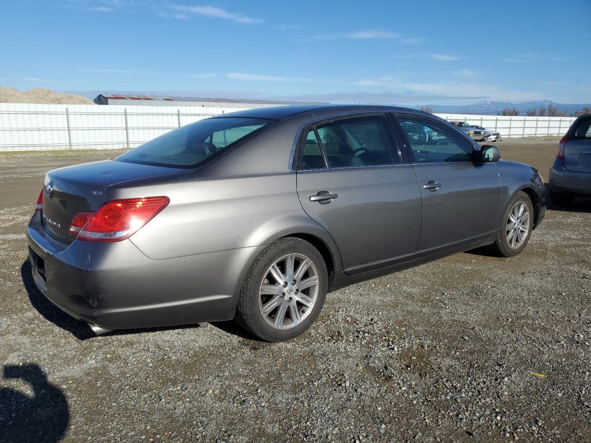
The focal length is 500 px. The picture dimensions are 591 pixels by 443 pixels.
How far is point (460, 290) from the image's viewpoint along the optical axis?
445cm

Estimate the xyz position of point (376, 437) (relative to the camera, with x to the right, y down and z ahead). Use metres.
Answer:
(0.40, 1.05, 2.42)

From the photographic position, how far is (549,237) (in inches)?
251

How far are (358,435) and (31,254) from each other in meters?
2.58

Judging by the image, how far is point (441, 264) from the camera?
526 centimetres

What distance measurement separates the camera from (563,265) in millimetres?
5191

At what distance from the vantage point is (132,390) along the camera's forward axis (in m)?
2.85

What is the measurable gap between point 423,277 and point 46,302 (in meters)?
3.36

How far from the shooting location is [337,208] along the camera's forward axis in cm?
357

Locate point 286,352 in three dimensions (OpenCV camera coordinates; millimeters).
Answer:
(-63, 872, 3322)

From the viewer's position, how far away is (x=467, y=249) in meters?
4.77

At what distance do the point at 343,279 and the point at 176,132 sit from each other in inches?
72.2

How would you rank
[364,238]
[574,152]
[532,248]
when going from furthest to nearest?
1. [574,152]
2. [532,248]
3. [364,238]

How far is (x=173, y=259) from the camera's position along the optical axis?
2893mm

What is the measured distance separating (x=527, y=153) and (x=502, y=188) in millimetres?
20071

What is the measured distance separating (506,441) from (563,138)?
7236mm

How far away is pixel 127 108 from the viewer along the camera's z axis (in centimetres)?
2717

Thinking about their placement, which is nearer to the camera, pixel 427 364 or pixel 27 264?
pixel 427 364

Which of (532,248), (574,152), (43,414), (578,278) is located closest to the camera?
(43,414)

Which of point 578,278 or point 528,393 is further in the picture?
point 578,278

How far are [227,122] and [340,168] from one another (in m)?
0.96

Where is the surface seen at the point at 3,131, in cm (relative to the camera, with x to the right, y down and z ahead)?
(-1374, -425, 2345)

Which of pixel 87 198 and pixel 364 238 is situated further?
pixel 364 238
